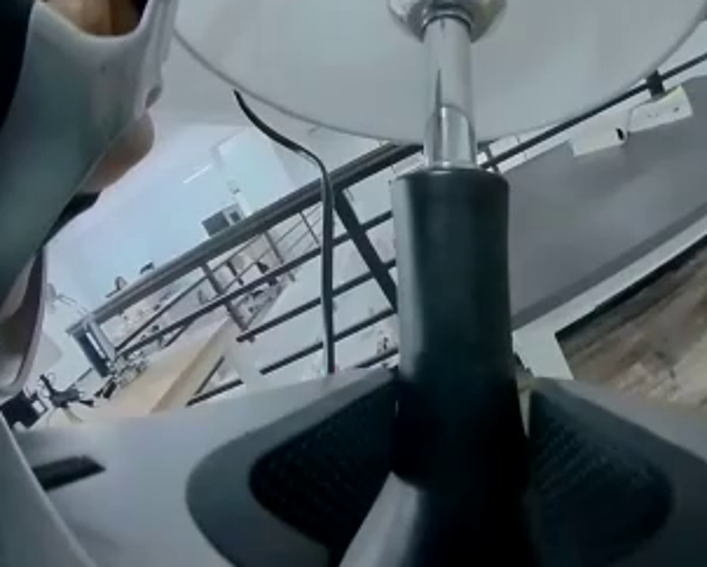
range to the point at (431, 287) ... 9.3 cm
3D dist the point at (218, 160) to the point at (684, 209) ... 578.1 cm
which nearer the point at (598, 378) or the point at (684, 209) ... the point at (684, 209)
the point at (553, 268) observed depth ... 46.4 cm
further back: the point at (598, 451) or the point at (218, 160) ... the point at (218, 160)
the point at (190, 214) depth from viewpoint ... 531.3 cm
the point at (598, 378) to the point at (598, 451) dist ... 128.0 cm
the point at (190, 214) to the point at (553, 268) straight line ... 563.6 cm
